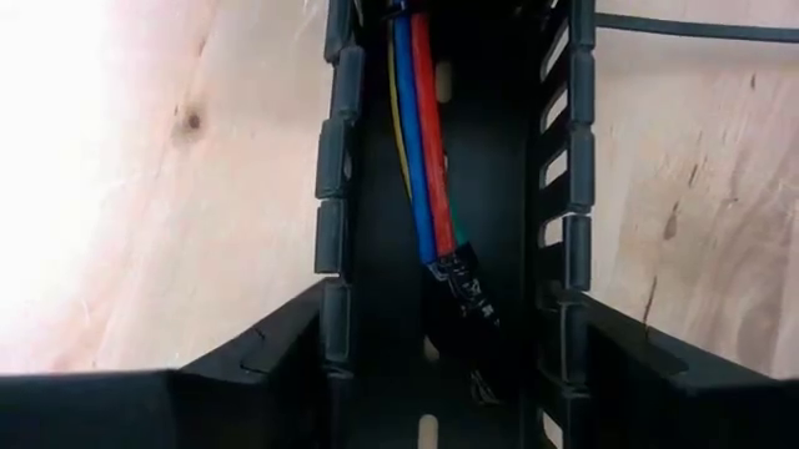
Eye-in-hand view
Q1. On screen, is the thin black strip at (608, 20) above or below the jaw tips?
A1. In the image, the thin black strip at (608, 20) is above the jaw tips.

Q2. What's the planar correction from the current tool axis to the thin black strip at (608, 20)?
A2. To line the gripper up with the thin black strip at (608, 20) in its own frame, it should move 0.048 m to the right and 0.072 m up.

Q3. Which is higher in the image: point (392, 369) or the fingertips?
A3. In the image, the fingertips appear higher than point (392, 369).

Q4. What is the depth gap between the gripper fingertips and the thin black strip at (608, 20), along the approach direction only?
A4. About 0.030 m, forward only.

